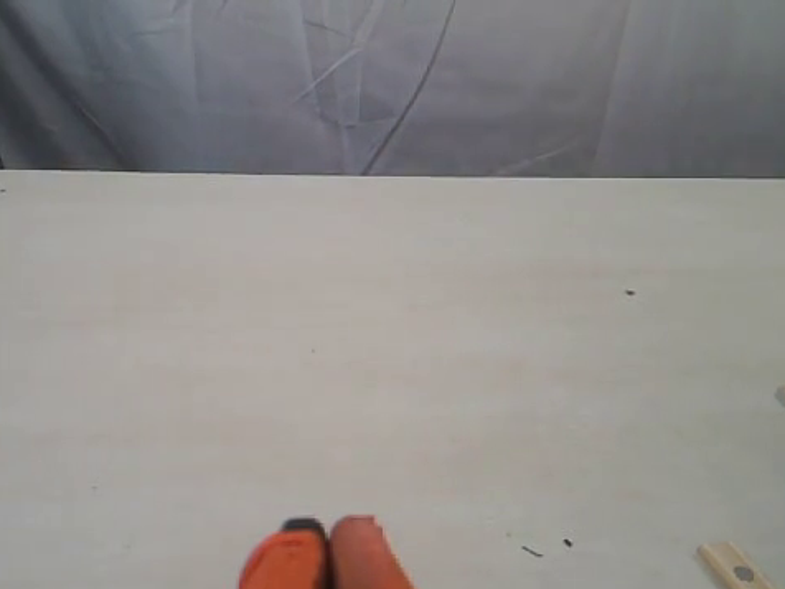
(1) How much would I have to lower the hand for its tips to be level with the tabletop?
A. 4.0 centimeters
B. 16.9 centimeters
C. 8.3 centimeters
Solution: B
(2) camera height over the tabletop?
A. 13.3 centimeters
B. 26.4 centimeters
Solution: B
